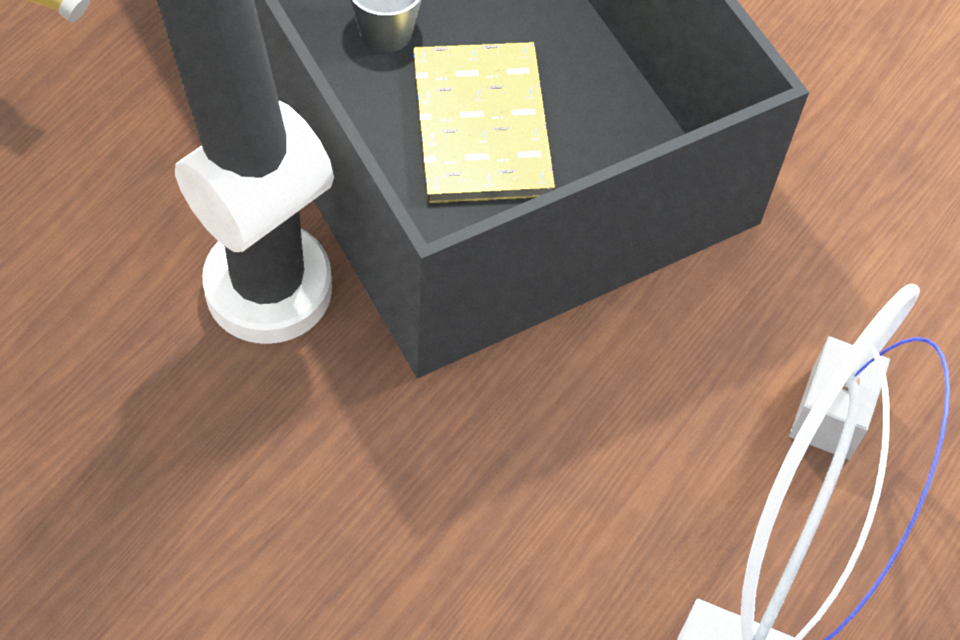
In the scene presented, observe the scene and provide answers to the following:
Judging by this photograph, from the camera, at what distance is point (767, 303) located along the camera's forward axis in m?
1.596

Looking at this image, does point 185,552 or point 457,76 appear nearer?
point 185,552

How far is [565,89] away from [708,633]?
65.4 cm

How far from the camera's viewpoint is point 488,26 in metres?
1.752

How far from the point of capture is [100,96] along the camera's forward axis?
1682 millimetres

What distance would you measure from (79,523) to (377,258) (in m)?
0.364

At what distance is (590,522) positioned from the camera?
146.9 centimetres

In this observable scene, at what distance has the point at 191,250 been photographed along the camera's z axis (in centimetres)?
159.3

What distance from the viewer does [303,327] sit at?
153.8cm

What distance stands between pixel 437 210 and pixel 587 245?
0.210 m

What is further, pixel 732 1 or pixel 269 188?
pixel 732 1

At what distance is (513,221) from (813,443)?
38.1cm

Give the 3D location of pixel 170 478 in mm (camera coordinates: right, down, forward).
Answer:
(-287, 147, 1469)

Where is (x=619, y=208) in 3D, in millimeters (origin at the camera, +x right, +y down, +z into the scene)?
(128, -102, 1453)

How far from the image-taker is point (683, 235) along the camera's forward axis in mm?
1572

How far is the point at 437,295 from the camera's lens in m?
1.413

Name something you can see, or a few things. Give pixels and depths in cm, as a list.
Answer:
- book [482, 123]: 166.5 cm

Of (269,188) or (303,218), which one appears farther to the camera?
(303,218)
